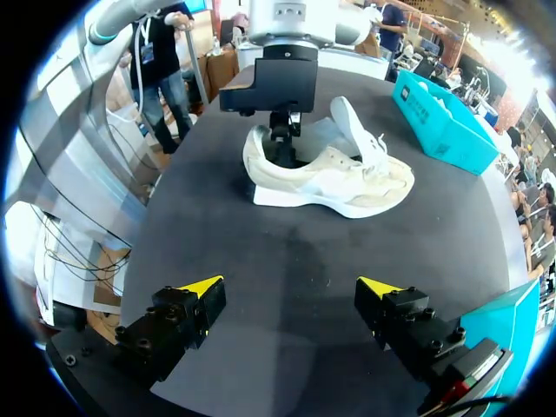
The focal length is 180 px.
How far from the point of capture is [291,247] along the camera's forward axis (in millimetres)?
266

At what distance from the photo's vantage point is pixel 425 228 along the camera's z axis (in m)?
0.283

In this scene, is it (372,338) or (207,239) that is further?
(207,239)

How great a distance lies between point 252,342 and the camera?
0.200m

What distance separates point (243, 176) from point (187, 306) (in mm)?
284

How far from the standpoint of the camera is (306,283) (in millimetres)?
242

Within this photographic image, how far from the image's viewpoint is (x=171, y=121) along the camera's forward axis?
1.528 m

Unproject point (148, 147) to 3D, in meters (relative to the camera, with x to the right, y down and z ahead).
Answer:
(-0.949, -0.447, 0.894)

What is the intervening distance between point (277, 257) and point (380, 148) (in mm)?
217

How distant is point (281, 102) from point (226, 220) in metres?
0.196

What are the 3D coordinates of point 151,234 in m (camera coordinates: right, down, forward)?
(-0.256, 0.039, 0.265)

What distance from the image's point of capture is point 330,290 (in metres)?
0.237

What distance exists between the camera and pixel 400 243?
269 mm

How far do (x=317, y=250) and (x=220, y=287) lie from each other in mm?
180

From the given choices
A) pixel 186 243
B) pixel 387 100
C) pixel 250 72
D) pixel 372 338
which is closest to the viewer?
pixel 372 338

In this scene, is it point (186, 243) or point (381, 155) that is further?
point (186, 243)

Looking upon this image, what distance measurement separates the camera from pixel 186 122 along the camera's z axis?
3.672 feet

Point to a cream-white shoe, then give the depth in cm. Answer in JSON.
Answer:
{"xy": [339, 178], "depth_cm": 24.1}
